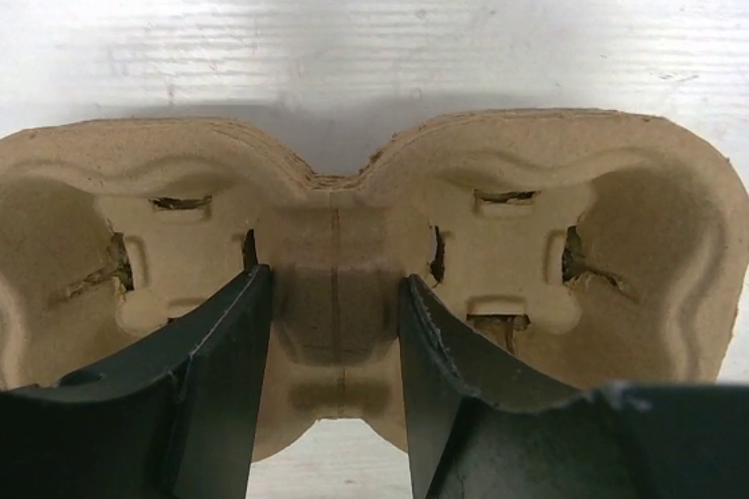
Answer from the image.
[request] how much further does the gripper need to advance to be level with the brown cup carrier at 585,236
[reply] 23 millimeters.
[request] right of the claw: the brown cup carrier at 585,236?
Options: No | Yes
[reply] Yes
